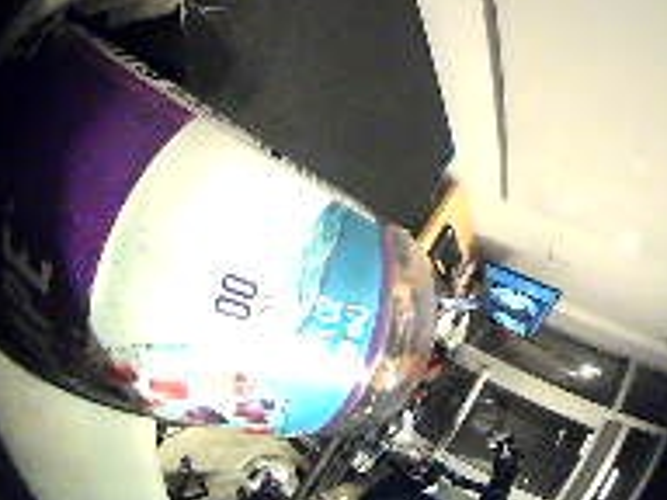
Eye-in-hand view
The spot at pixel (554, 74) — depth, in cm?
33.1 centimetres
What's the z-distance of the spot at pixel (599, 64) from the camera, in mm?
239 millimetres
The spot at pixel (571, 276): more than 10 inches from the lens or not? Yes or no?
yes
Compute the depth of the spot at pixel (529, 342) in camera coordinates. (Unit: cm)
168.0 centimetres
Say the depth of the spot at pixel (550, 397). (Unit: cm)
137.4 centimetres
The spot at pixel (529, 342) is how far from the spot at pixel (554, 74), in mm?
2094 millimetres
